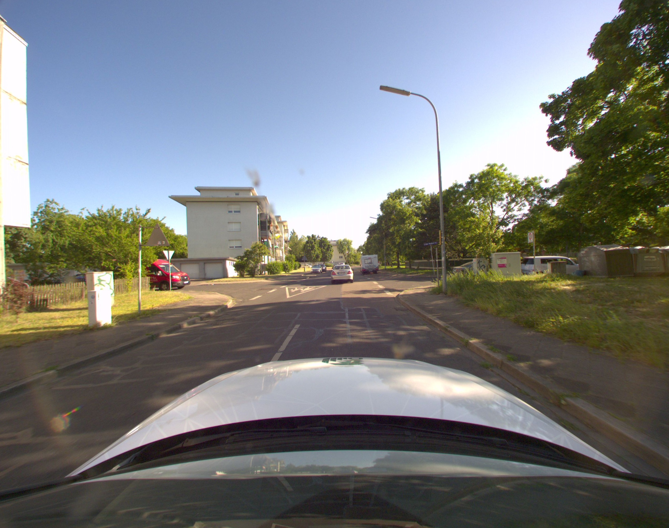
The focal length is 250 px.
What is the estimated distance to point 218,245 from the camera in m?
38.7

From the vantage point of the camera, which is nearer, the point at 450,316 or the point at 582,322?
the point at 582,322

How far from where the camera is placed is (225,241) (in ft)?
129

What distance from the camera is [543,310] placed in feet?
19.4

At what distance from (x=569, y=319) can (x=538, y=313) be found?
0.62 metres

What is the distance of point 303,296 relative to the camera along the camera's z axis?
12.2 metres

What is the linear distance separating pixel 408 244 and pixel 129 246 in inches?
1064

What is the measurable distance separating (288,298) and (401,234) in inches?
1028

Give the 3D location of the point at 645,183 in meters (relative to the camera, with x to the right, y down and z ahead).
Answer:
(11.77, -3.01, 9.62)

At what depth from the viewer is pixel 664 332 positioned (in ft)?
12.6

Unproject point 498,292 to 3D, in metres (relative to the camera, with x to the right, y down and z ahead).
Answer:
(5.29, 0.99, 8.33)

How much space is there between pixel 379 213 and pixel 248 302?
2724 centimetres

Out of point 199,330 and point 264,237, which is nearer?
point 199,330

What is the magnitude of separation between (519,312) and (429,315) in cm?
205

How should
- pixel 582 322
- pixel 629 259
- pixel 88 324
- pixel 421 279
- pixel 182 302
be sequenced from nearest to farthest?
pixel 582 322 < pixel 88 324 < pixel 182 302 < pixel 629 259 < pixel 421 279

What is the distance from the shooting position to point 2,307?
8.03 metres

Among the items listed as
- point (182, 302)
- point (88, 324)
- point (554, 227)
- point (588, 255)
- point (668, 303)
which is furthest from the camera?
point (554, 227)

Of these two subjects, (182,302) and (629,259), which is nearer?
(182,302)

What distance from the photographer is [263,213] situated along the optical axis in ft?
133

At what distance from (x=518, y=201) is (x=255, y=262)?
3206 cm

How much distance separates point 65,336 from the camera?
5.97m

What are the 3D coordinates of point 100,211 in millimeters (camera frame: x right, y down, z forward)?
(-14137, -2964, 14787)

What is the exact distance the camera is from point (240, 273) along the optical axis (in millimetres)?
33464
